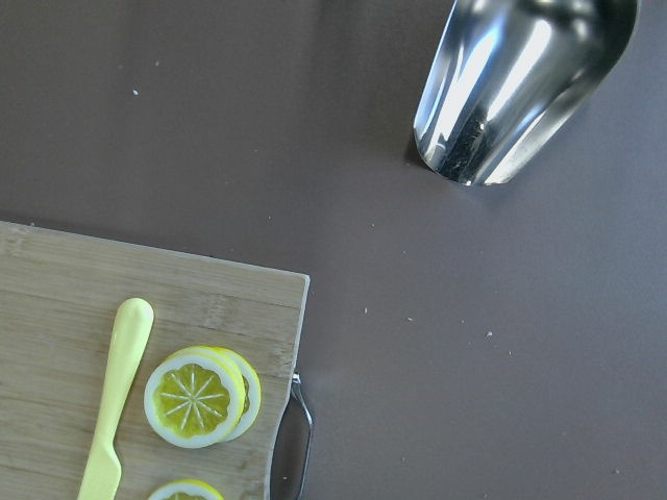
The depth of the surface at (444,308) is 31.0 cm.
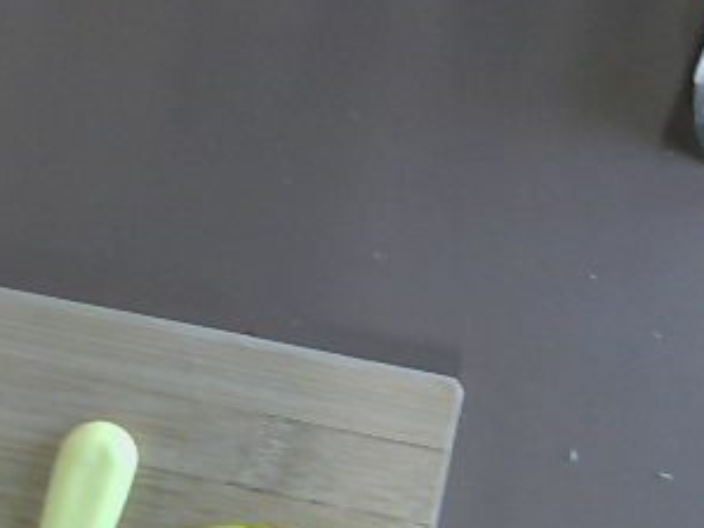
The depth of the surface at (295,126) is 33.6 cm.
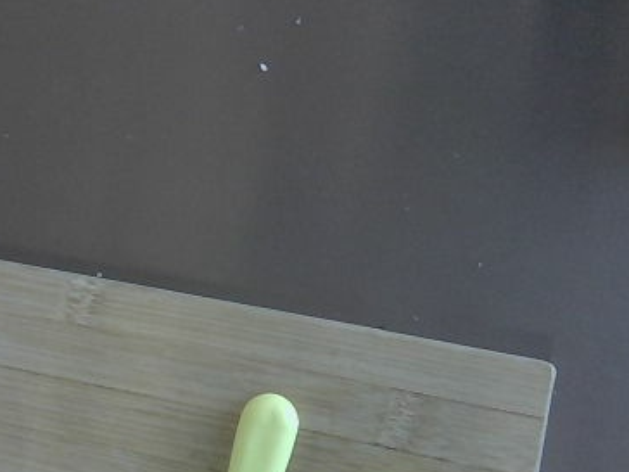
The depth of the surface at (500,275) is 31.0 cm.
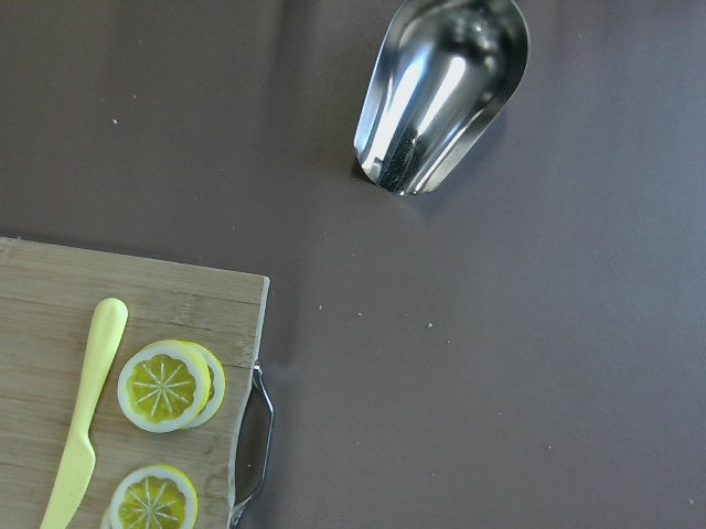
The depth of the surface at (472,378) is 36.8 cm.
